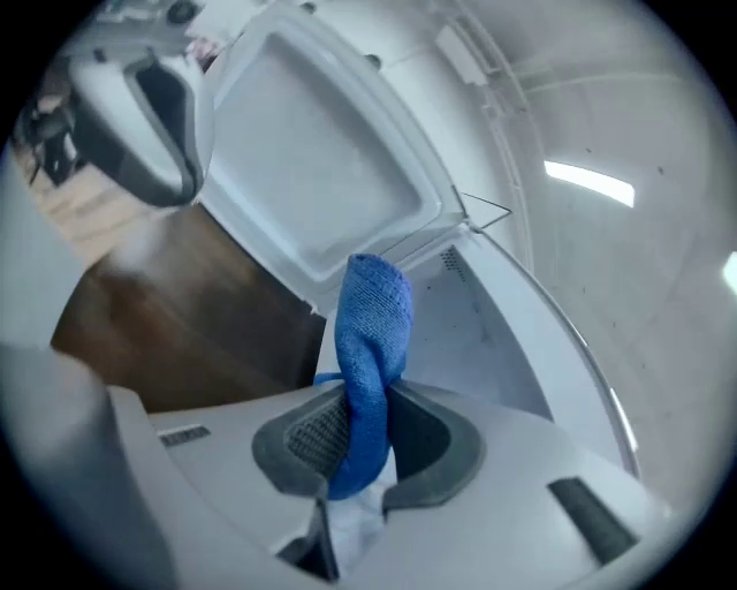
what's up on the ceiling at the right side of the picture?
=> it's a bright, long light fixture.
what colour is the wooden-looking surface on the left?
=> it's brown.
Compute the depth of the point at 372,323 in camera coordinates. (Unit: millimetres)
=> 90 mm
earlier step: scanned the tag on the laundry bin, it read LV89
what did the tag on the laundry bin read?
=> LV89
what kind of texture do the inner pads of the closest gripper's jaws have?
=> the visible inner pad has a fine, grid-like textured surface.
